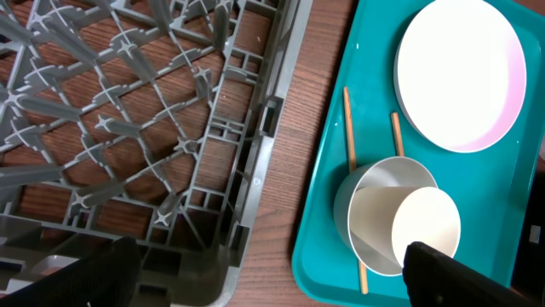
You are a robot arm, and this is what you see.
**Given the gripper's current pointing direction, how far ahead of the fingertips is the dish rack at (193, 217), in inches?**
5.9 inches or so.

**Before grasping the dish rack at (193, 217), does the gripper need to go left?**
Yes

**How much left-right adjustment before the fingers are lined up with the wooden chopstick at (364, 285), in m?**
0.106 metres right.

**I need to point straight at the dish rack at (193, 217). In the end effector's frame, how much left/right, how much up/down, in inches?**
Go 3.1 inches left and 4.2 inches down.

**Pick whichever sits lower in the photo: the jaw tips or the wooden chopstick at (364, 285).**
In the photo, the wooden chopstick at (364, 285) appears lower than the jaw tips.

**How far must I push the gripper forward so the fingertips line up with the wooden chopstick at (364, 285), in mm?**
150 millimetres.

